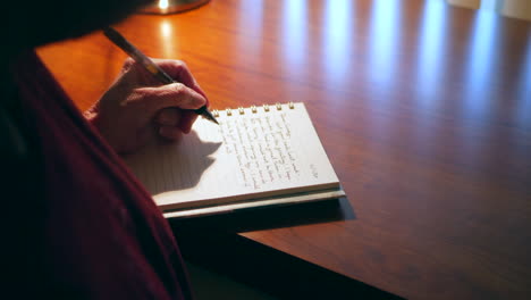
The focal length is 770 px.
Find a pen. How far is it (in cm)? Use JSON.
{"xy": [149, 65], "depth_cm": 76.0}
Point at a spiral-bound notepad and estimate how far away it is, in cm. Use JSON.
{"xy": [238, 164], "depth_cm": 71.6}
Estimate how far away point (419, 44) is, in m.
0.921
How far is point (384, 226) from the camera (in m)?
0.667
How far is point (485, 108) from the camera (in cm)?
79.9
